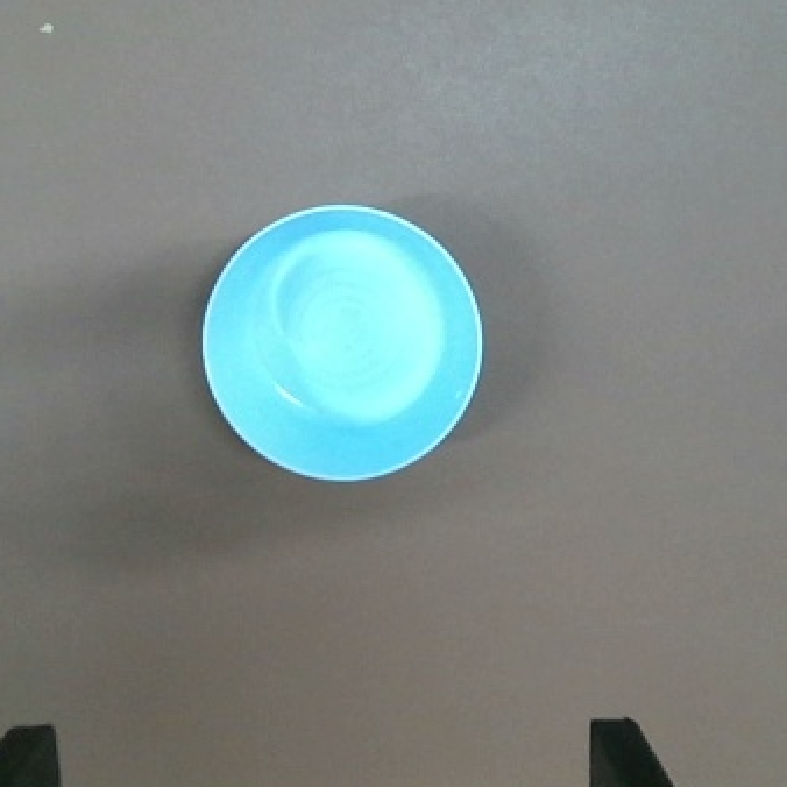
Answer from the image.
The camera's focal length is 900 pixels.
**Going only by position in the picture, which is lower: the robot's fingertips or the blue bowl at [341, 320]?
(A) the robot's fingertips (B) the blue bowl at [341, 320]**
(A)

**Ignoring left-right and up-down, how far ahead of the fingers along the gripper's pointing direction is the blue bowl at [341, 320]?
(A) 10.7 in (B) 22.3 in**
(A)

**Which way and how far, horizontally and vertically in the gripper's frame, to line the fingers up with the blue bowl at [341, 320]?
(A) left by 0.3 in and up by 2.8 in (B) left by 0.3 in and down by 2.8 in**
(A)

